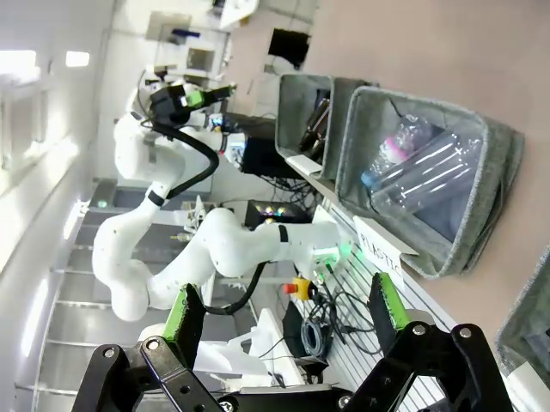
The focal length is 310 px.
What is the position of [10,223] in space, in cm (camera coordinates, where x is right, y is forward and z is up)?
(-213.6, 189.2, -9.4)

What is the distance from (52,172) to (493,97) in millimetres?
3749

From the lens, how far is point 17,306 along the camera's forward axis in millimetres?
1917

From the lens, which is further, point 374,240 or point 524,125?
point 374,240

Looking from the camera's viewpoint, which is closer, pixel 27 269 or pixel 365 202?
pixel 365 202

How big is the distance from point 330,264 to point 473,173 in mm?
594

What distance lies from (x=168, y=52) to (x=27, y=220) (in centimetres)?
372.8

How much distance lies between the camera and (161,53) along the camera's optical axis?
4.639 metres

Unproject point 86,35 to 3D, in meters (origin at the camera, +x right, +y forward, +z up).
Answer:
(-2.462, 3.106, 2.301)

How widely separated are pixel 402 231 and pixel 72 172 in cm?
434.8

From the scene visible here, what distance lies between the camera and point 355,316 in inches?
33.12

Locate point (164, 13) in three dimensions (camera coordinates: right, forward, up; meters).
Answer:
(-1.862, 4.319, 3.346)

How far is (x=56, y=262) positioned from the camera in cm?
300.7

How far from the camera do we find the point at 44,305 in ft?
8.326

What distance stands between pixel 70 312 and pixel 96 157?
3.180 metres

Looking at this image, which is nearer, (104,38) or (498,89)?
(498,89)

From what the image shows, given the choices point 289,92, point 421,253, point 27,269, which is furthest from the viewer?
point 27,269

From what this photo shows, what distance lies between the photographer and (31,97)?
2.027 meters

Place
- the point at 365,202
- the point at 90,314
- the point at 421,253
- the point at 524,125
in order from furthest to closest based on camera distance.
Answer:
the point at 90,314 → the point at 365,202 → the point at 421,253 → the point at 524,125

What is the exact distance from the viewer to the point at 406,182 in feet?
1.688

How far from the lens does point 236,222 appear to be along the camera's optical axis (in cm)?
87.4

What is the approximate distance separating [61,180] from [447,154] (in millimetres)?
3956

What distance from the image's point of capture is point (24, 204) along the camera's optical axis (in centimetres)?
215.8
